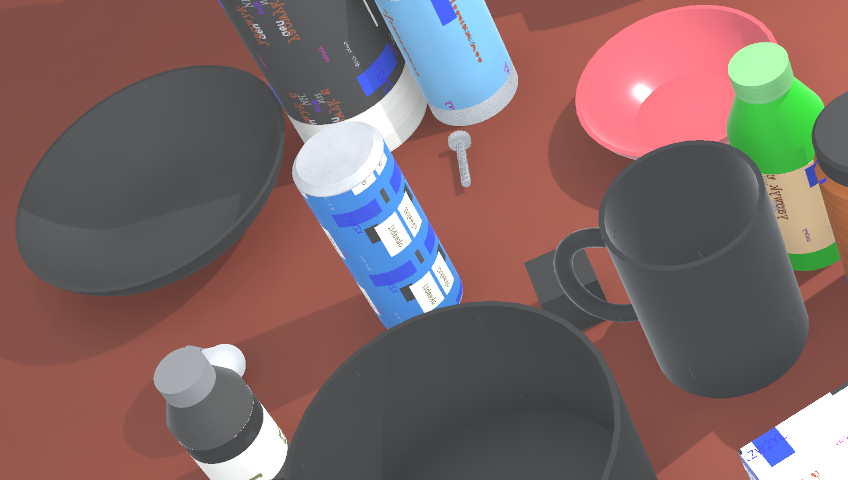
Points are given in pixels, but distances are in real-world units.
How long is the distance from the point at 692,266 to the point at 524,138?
0.275 metres

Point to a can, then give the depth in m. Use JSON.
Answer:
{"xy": [375, 222], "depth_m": 0.914}

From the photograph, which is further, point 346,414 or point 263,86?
point 263,86

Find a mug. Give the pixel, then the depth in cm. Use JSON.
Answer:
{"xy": [708, 302], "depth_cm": 82.4}

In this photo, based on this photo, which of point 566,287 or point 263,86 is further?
point 263,86

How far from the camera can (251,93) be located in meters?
1.133

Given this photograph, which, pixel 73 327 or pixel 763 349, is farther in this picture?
pixel 73 327

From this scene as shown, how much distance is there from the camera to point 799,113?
2.770ft

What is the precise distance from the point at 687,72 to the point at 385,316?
0.243m

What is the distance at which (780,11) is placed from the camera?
1.051m

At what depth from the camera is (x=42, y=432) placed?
1.048m

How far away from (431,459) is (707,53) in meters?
0.309

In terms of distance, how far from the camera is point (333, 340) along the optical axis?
1.009 meters

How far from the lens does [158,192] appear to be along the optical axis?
114.9cm

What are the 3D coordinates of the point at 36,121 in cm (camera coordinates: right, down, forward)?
(-28.7, -8.8, 126.0)

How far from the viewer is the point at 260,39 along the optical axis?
3.370 feet

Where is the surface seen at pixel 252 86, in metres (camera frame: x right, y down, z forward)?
(-0.114, -0.102, 1.129)

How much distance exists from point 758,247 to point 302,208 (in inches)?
14.43

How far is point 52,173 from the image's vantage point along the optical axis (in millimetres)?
1154
